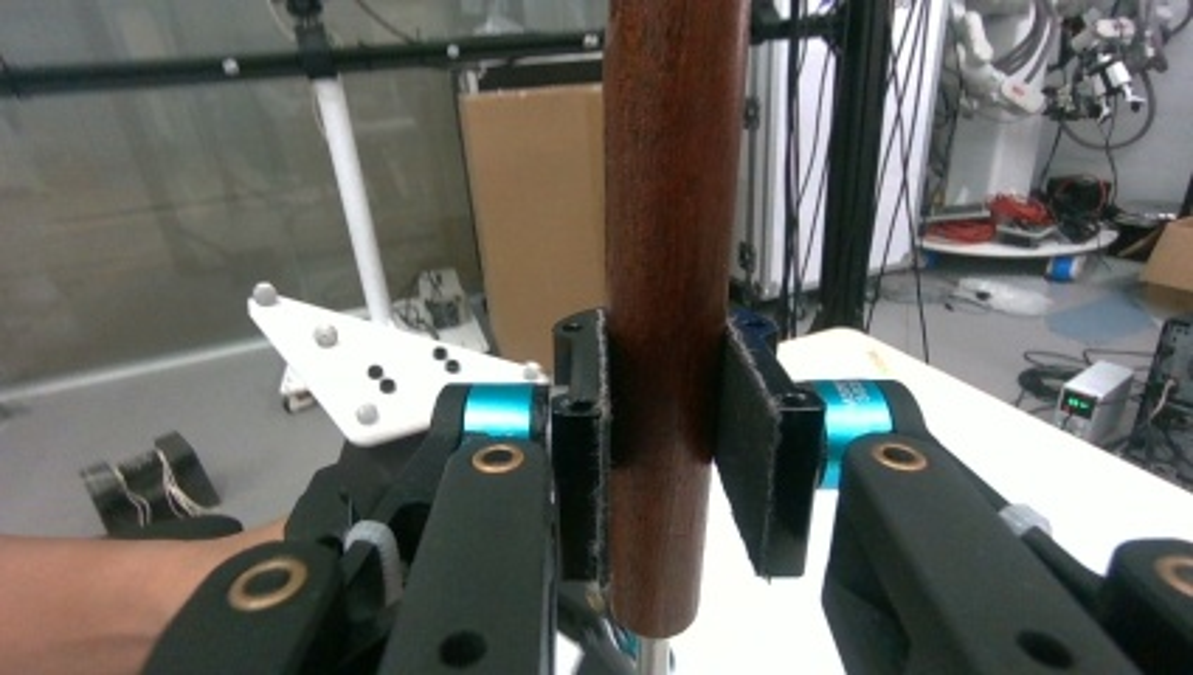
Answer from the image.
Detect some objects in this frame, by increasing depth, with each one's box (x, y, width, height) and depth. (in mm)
- white triangular marker plate: [248, 284, 298, 163]; 191 mm
- white power supply box: [1055, 360, 79, 84]; 1468 mm
- brown cardboard box: [461, 84, 144, 284]; 1860 mm
- brown cardboard box: [1140, 217, 53, 95]; 2133 mm
- red cable bundle: [988, 194, 67, 34]; 2570 mm
- red cable bundle: [926, 219, 70, 26]; 2668 mm

